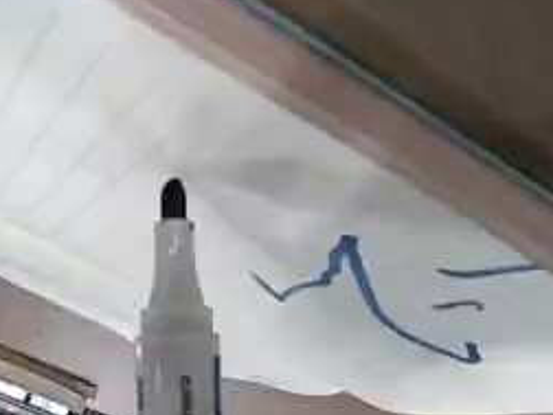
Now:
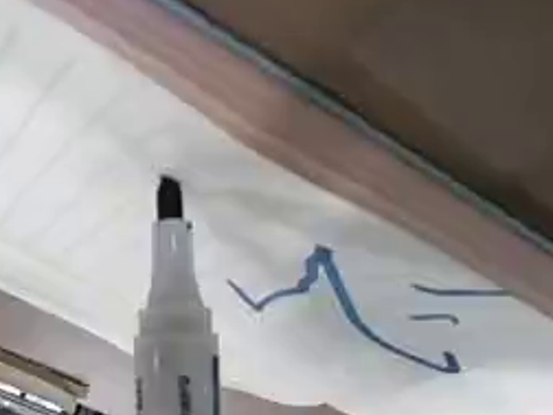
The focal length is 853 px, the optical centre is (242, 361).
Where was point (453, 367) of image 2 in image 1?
[474, 358]
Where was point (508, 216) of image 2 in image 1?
[535, 186]
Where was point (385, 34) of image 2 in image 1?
out of view
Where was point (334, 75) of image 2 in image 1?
[367, 44]
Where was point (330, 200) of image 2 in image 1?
[360, 172]
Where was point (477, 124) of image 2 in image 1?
[509, 89]
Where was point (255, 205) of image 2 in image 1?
[283, 180]
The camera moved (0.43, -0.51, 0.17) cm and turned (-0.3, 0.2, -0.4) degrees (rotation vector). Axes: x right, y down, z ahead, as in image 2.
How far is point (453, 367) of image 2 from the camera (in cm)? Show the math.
Same point in image 1: (474, 358)
Lens distortion: small
Corrected for the turn = (474, 358) rotated by (0.3, -0.2, 0.4) degrees = (471, 355)
Disparity in x = 471 − 453 = 18 px
Pixels from centre = 471 − 242 = 229 px
Depth = (focal length × move right − pixels from centre × move ahead) / disparity = (853 × 0.43 − 229 × 0.17) / 18 = (366.79 − 38.93) / 18 = 327.86 / 18 = 18.2 cm
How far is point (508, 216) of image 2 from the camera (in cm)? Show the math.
Same point in image 1: (535, 186)
Lens distortion: small
Corrected for the turn = (535, 186) rotated by (0.3, -0.2, 0.4) degrees = (533, 184)
Disparity in y = 184 − 216 = -32 px
Pixels from centre = 184 − 361 = -177 px
Depth = (focal length × move down − pixels from centre × move ahead) / disparity = (853 × (-0.51) − (-177) × 0.17) / (-32) = (-435.03 − (-30.09)) / (-32) = -404.94 / (-32) = 12.7 cm
